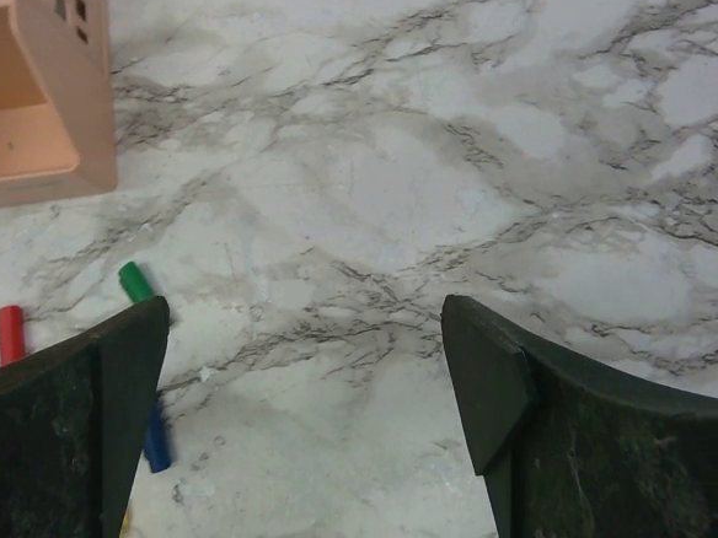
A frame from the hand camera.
Relative to the jaws, the side-to-side position of the orange organiser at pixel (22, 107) is 18 centimetres to the left.
The red-ended pen lies roughly 21 centimetres from the fingertips.
The orange organiser is at a depth of 29 centimetres.
